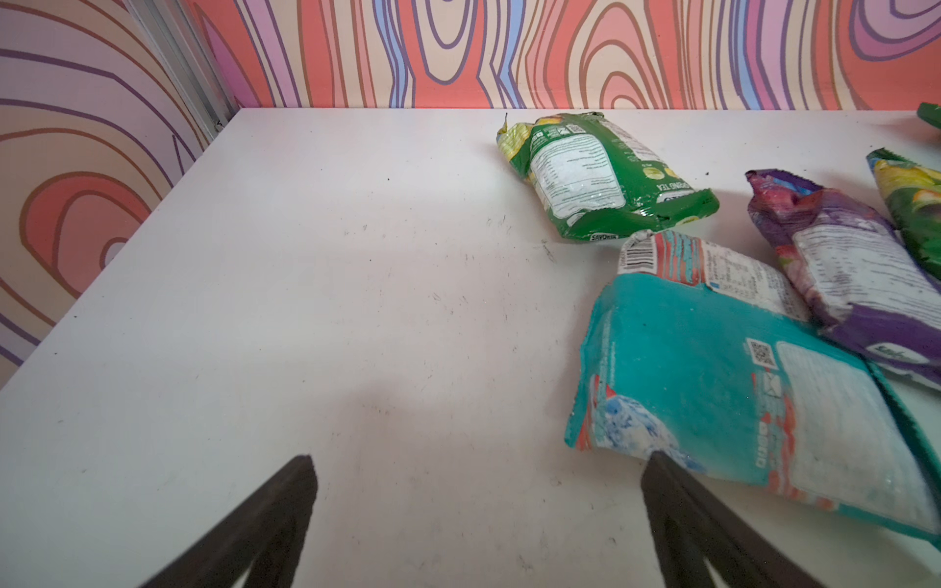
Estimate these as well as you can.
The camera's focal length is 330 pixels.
The green snack pouch @ (609, 190) lies ahead of the gripper tips, along the gripper axis, by 0.17 meters.
Aligning the claw with the green snack pouch @ (609, 190) in the end effector's frame takes 0.10 meters right and 0.04 meters up.
